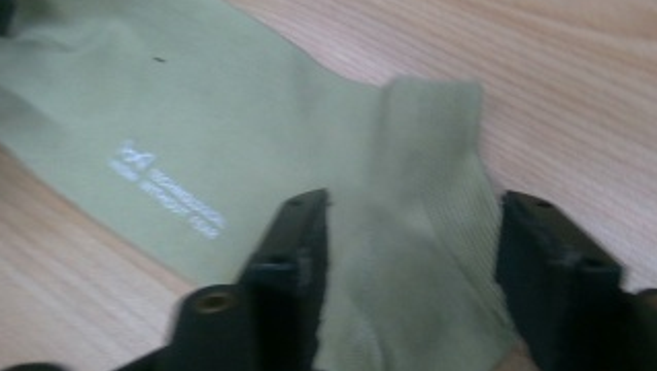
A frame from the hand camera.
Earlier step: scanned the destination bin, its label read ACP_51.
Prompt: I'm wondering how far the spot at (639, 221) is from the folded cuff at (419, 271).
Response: The distance is about 71 millimeters.

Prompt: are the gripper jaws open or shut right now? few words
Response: Open, with a gap between

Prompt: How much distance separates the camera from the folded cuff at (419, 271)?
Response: Roughly 104 millimeters.

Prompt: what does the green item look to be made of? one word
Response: Fabric

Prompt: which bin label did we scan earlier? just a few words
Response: Bin label ACP_51

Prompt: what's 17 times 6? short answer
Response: 102

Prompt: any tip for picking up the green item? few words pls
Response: Pinch an edge, lift gently

